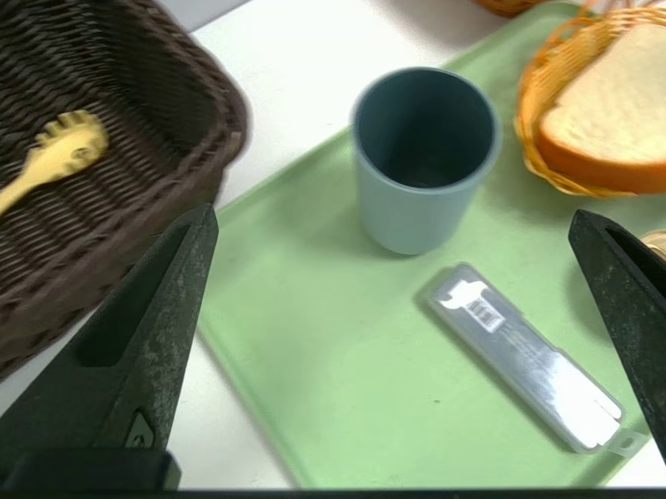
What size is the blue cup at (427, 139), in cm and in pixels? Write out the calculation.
Real size ≈ 10.6 cm
Opposite edges: (422, 68), (436, 247)
Apparent size = √((436 − 422)² + (247 − 68)²) = 180 px
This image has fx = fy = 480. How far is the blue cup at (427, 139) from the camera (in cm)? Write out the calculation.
Distance from the camera = focal length × real size ÷ apparent size = 480 × 10.6 ÷ 180 = 28.3 cm
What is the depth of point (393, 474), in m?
0.266
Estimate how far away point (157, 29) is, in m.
0.267
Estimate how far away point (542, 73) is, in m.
0.316
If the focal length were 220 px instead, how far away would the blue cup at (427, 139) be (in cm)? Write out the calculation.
Distance from the camera = focal length × real size ÷ apparent size = 220 × 10.6 ÷ 180 = 13.0 cm
